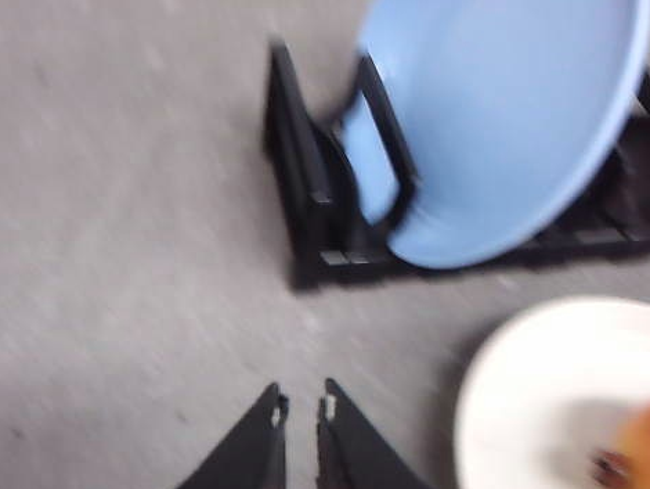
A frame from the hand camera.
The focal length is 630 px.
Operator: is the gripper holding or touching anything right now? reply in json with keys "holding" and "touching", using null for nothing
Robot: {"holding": null, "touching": null}
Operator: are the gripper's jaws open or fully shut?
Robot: slightly open
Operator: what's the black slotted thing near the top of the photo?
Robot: it looks like a dish rack.
Operator: Quick one: pixel (x=504, y=125) or pixel (x=624, y=21), which is farther out from the camera?
Robot: Pixel (x=504, y=125).
